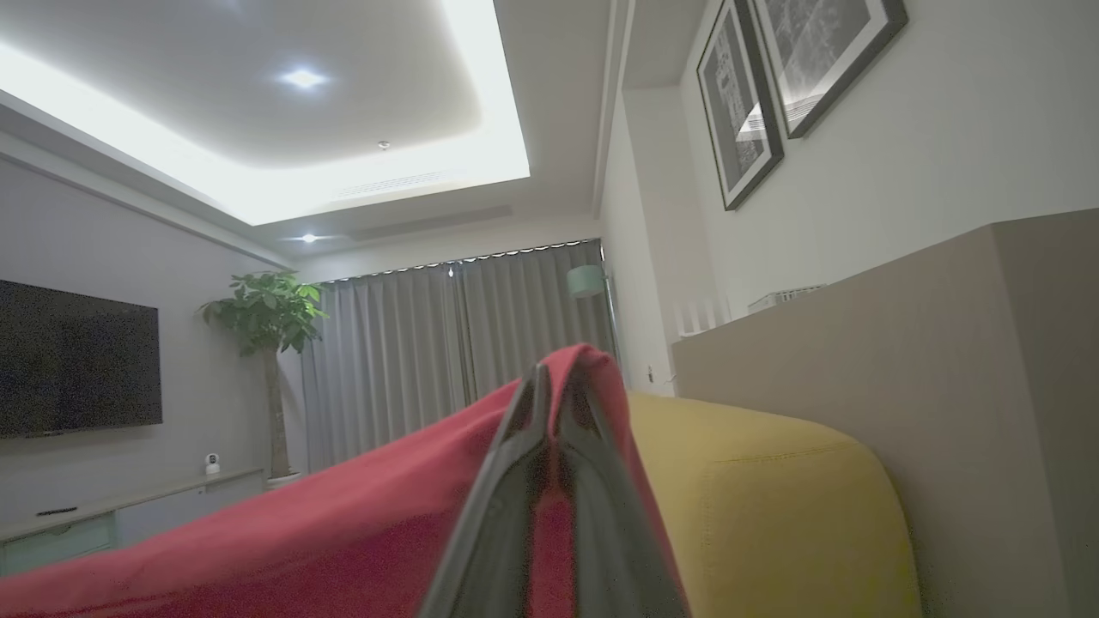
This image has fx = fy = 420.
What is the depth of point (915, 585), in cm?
54.9
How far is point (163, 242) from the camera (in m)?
2.738
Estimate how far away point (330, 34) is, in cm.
201.7
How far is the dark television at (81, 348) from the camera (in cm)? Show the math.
Physical size: about 71.0 cm
Edge pixels: (81, 294), (81, 431)
Apparent size = 431 - 294 = 137 px
Distance from the camera = focal length * physical size / apparent size = 420 * 71.0 / 137 = 217.7 cm
